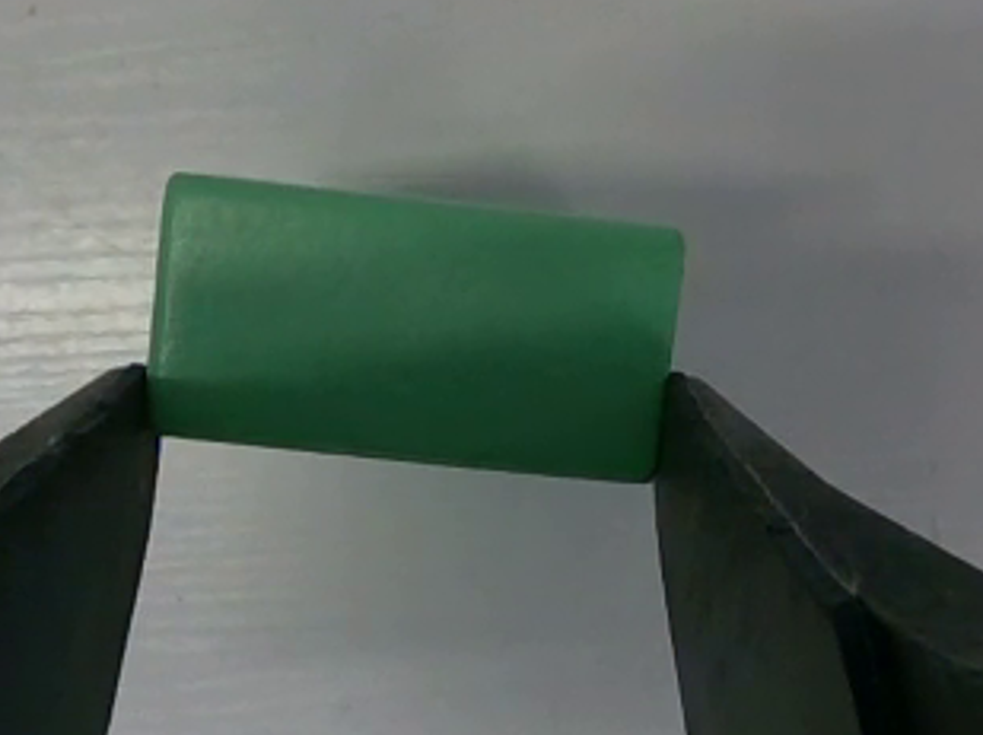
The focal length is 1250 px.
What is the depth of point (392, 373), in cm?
14.1
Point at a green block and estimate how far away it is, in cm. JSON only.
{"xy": [329, 319], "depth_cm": 14.1}
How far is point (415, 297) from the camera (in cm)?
14.1
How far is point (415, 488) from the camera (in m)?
0.23
